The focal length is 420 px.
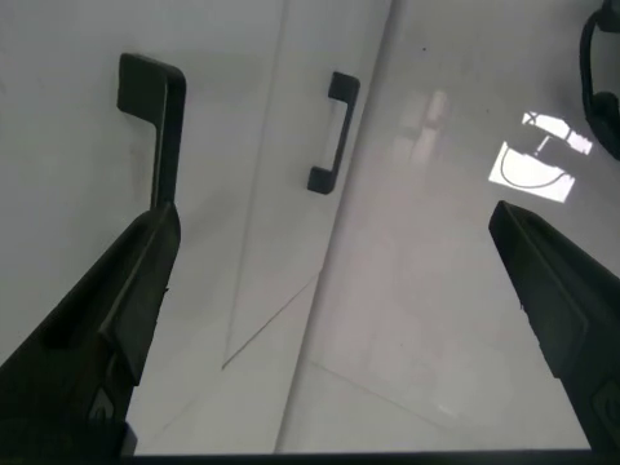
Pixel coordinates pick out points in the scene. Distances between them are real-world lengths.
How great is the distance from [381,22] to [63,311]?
42.4 cm

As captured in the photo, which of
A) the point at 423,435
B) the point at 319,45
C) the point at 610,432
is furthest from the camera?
the point at 423,435

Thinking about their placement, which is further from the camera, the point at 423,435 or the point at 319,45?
the point at 423,435

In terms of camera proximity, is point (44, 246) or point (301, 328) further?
point (301, 328)

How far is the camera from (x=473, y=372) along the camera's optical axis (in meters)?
0.602

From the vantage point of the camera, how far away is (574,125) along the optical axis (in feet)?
1.590

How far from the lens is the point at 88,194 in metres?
0.179

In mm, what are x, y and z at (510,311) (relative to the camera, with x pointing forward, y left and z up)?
(561, -265, -106)

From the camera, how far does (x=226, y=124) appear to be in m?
0.248

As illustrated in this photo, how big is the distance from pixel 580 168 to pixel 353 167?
10.94 inches

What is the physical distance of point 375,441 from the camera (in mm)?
697

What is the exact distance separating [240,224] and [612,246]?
449mm

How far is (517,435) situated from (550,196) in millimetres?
343

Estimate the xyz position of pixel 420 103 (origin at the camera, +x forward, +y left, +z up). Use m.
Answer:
(0.549, -0.141, 0.165)

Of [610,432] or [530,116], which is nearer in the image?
[610,432]

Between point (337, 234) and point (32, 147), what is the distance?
0.507 metres

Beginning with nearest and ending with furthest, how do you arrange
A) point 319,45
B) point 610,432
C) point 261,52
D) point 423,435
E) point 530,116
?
1. point 610,432
2. point 261,52
3. point 319,45
4. point 530,116
5. point 423,435

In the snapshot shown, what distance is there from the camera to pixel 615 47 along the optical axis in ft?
1.477

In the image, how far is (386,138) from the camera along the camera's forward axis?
0.576 metres

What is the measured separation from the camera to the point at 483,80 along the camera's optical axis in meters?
0.512

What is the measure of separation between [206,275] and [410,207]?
0.369 m

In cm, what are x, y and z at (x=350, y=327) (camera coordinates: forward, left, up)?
(66.7, -6.2, -15.0)

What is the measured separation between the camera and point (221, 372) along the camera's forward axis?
0.364 m
